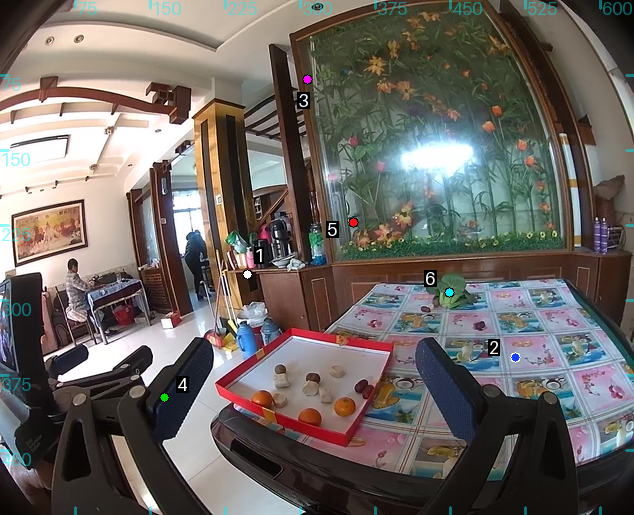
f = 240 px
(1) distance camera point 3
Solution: 147 centimeters
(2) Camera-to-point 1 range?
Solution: 222 centimeters
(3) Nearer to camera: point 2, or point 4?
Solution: point 4
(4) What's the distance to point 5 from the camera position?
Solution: 164 centimeters
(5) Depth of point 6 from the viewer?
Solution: 60 centimeters
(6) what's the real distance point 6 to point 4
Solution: 68 centimeters
